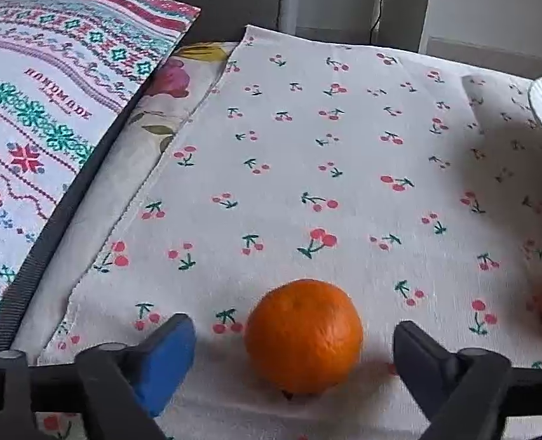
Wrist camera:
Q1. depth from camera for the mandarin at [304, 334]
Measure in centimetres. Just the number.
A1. 13.8

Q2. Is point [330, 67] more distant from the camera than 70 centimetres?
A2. No

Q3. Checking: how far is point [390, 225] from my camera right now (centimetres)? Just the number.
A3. 21.8

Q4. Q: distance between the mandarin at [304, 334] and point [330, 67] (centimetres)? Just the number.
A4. 25.2

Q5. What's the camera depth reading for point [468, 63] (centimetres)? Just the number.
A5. 125.8

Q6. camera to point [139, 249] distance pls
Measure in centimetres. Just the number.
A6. 19.6

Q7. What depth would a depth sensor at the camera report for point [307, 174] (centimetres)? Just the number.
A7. 24.7

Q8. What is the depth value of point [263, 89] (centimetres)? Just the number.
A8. 31.4

